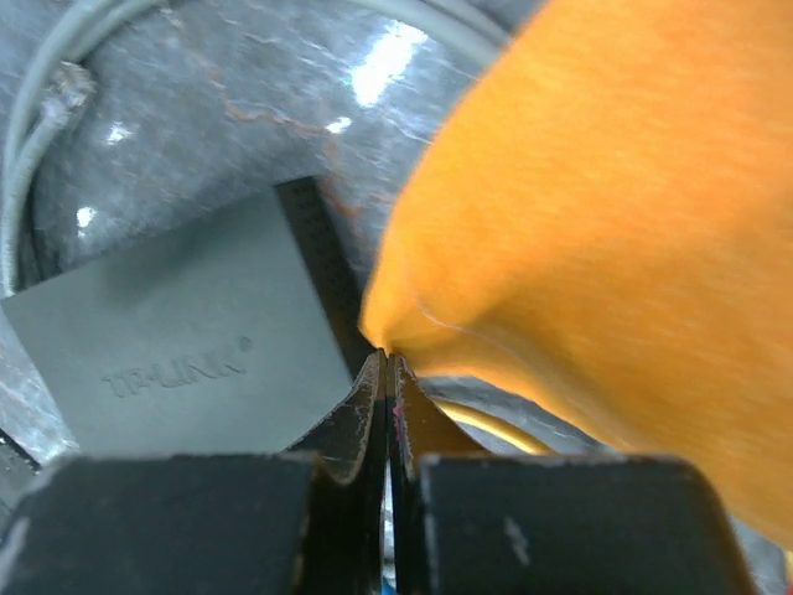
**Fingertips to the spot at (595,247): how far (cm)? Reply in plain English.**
That's about 6.8 cm.

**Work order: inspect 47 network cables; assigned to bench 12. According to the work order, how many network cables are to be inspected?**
The work order calls for 47 network cables to be inspected.

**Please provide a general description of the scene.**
A dark TP-LINK device lies on a shiny, mottled grey surface, beside a bright orange fabric item. A grey cable curves around the upper left, and a yellow cable is partly visible beneath the orange fabric. The dark jaws of a gripper extend into the view from the bottom.

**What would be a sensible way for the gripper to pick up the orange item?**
Pinch a fold or edge of the soft material between the jaws and lift it slowly.

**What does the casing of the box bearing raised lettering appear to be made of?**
Dark grey or black plastic

